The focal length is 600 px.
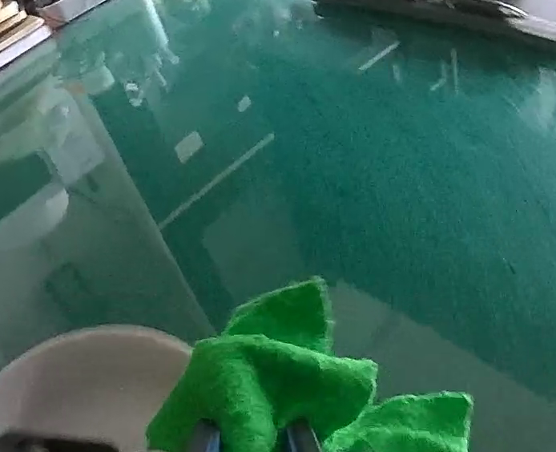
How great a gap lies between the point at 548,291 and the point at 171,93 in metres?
0.305

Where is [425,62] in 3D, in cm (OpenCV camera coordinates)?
(9.9, -11.2, 38.5)

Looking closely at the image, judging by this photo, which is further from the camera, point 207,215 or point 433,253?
point 207,215

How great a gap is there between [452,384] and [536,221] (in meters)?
0.097

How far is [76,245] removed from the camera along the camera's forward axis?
0.338 m

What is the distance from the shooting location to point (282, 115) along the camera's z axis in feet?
1.241

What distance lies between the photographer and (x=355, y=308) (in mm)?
259

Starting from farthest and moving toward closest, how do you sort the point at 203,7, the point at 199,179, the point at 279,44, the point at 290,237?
1. the point at 203,7
2. the point at 279,44
3. the point at 199,179
4. the point at 290,237

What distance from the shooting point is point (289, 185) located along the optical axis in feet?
1.071

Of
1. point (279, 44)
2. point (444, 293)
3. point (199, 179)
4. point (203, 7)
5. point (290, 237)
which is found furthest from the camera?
point (203, 7)

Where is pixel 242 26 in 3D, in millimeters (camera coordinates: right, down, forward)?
(-29, -171, 490)

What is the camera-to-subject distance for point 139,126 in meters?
0.415

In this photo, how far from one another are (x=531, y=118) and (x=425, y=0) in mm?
154

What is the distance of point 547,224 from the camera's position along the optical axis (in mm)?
265

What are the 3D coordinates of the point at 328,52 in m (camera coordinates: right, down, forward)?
(0.037, -0.127, 0.422)

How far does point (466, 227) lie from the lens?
276 mm

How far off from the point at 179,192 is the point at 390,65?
168 mm

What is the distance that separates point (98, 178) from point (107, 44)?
0.736 feet

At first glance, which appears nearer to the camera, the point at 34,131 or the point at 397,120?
the point at 397,120

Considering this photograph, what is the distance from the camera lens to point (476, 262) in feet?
0.853

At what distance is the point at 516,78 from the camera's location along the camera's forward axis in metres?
0.352

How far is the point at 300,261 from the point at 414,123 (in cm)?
11.8

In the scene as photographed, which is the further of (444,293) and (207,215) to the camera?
(207,215)
